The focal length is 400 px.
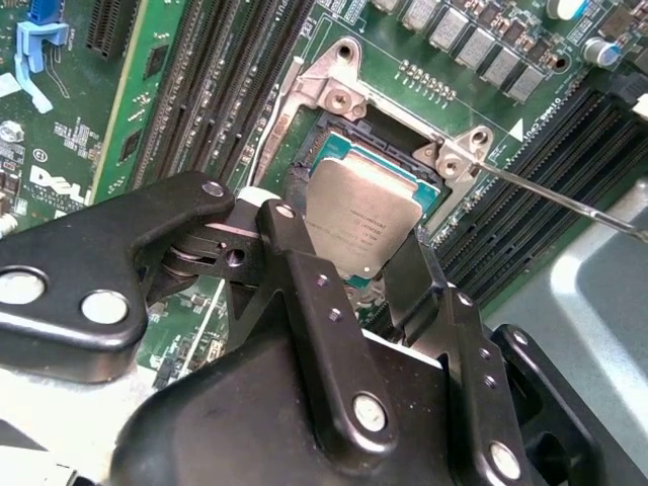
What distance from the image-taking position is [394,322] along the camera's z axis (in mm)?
134

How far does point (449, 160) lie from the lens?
140 mm

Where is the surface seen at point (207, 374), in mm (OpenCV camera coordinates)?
(-18, 20, 61)

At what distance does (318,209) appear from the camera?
0.478ft

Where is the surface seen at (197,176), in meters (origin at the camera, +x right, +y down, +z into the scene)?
(-0.033, -0.017, 0.106)

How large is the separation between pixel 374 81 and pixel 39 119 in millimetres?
119

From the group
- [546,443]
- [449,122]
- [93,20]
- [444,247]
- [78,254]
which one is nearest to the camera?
[78,254]

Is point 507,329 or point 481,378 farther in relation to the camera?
point 507,329

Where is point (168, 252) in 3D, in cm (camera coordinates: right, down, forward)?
(-3.8, 0.3, 9.9)

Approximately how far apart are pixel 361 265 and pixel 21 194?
0.140 metres

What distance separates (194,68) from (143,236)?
0.247ft

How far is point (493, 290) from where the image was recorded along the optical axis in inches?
6.98

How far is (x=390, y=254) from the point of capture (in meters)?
0.156

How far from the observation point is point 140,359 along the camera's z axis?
215 millimetres

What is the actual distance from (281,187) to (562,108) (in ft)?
0.336

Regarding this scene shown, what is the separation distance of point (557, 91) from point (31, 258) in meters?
0.151

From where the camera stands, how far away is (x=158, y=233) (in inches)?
3.20

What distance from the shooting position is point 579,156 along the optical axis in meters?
0.142

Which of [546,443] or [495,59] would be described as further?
[495,59]

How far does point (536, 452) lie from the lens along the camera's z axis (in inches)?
3.80

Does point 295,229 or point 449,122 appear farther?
point 449,122

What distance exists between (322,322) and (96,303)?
1.45 inches

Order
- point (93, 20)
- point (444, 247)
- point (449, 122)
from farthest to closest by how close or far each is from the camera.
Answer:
point (444, 247), point (449, 122), point (93, 20)
